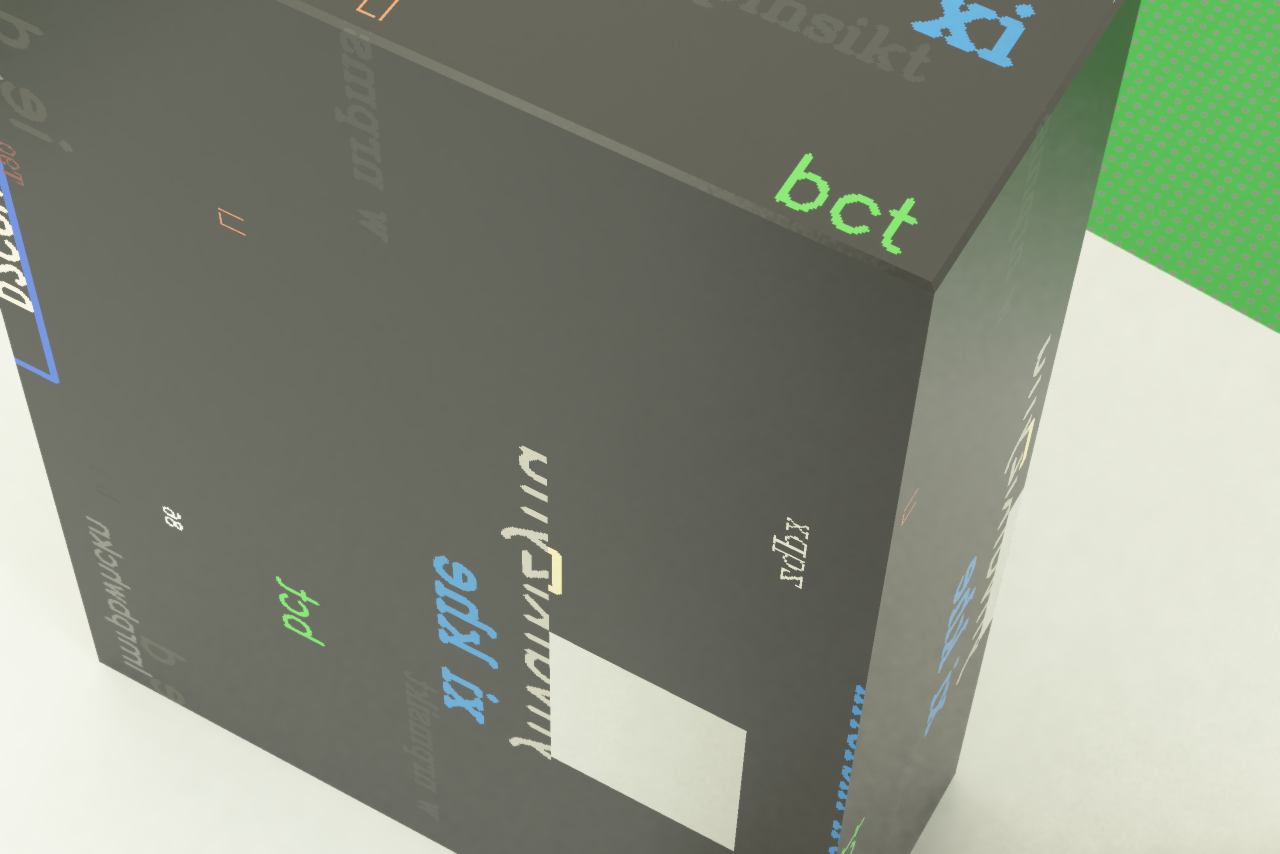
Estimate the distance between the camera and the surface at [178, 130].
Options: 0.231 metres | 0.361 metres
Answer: 0.361 metres
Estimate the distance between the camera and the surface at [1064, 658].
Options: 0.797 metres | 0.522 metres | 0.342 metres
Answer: 0.522 metres
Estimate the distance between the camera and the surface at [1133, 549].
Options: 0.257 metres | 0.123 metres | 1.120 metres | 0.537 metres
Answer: 0.537 metres
